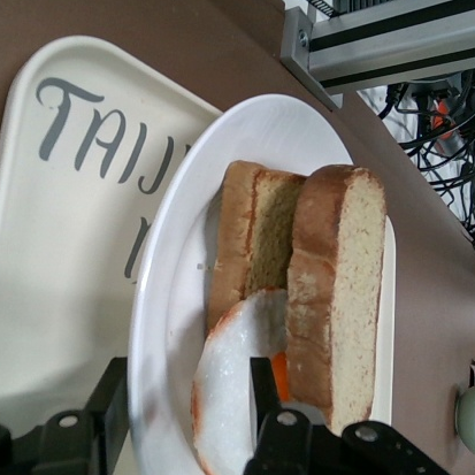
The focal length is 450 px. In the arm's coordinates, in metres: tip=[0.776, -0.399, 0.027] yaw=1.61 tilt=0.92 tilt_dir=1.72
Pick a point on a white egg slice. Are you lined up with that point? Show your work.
White egg slice: at (250, 331)
Where the gripper would land if it went straight down: (135, 365)
Error right in the picture ≈ 0.035 m
Error up in the picture ≈ 0.012 m
Picture right, in the arm's axes = (cos(yaw), sin(yaw)) = (cos(1.61), sin(1.61)) = (-0.039, 0.999)
Picture up, in the arm's axes = (-sin(yaw), cos(yaw)) = (-0.999, -0.039)
Move = error right · picture right + error up · picture up = 0.035 · (-0.039, 0.999) + 0.012 · (-0.999, -0.039) = (-0.013, 0.034) m
Goal = tip + move = (0.776, -0.399) + (-0.013, 0.034) = (0.763, -0.365) m
Length of the move = √((-0.013)² + 0.034²) = 0.036 m
Lined up (within 0.02 m)? 0.036 ≥ 0.02, so no
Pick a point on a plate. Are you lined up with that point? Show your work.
Plate: at (277, 132)
Where the gripper would land if it went straight down: (135, 365)
Error right in the picture ≈ 0.074 m
Error up in the picture ≈ 0.102 m
Picture right, in the arm's axes = (cos(yaw), sin(yaw)) = (cos(1.61), sin(1.61)) = (-0.039, 0.999)
Picture up, in the arm's axes = (-sin(yaw), cos(yaw)) = (-0.999, -0.039)
Move = error right · picture right + error up · picture up = 0.074 · (-0.039, 0.999) + 0.102 · (-0.999, -0.039) = (-0.105, 0.070) m
Goal = tip + move = (0.776, -0.399) + (-0.105, 0.070) = (0.671, -0.329) m
Length of the move = √((-0.105)² + 0.070²) = 0.126 m
Lined up (within 0.02 m)? 0.126 ≥ 0.02, so no
